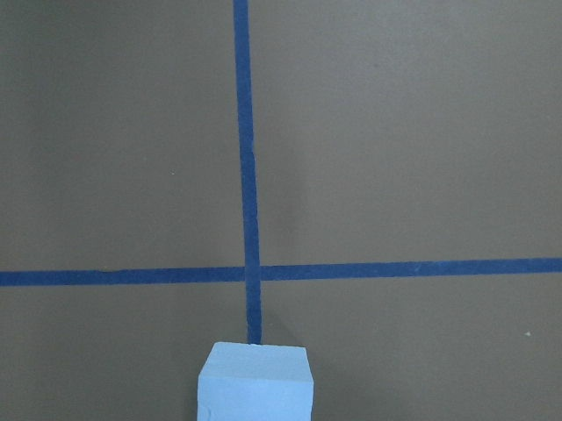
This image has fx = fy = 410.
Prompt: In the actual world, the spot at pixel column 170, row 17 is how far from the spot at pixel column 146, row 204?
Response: approx 12.8 cm

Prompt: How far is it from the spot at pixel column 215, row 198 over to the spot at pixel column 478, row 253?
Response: Close to 18.0 cm.

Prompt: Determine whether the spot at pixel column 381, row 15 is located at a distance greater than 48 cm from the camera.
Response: no

